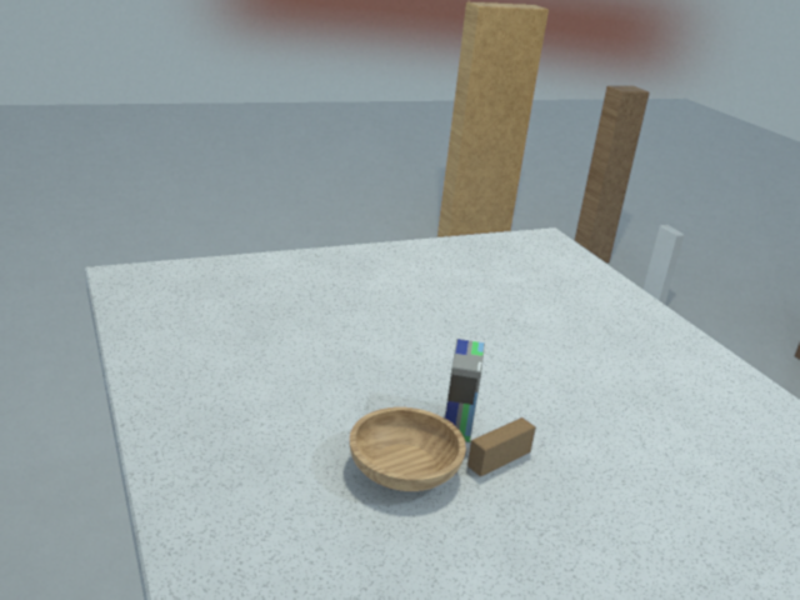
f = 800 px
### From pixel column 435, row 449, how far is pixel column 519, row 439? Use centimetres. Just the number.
6.6

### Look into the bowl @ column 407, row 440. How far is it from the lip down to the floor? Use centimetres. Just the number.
2.2

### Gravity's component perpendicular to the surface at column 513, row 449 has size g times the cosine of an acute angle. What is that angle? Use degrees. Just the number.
90

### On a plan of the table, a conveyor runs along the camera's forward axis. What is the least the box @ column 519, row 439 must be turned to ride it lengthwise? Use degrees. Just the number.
48

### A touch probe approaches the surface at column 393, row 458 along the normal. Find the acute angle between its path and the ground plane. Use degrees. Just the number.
90

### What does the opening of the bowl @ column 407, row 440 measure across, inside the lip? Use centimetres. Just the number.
7.9

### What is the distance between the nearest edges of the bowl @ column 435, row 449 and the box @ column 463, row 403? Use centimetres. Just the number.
0.8

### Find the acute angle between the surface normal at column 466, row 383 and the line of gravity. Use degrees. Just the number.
90

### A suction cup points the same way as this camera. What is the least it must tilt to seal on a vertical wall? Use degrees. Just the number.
27

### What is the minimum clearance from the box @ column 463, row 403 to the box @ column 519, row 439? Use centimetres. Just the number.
2.0

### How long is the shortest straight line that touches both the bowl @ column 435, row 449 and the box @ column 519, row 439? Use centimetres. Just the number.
0.6

